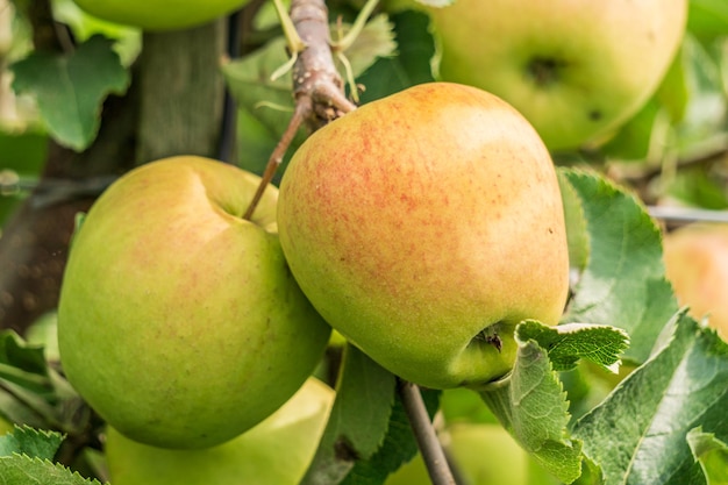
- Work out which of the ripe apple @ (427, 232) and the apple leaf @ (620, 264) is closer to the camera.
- the ripe apple
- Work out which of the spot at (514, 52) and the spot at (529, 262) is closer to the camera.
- the spot at (529, 262)
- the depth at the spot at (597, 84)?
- 493 millimetres
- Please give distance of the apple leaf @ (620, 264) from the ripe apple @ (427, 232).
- 108 millimetres
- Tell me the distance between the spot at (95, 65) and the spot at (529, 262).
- 196 millimetres
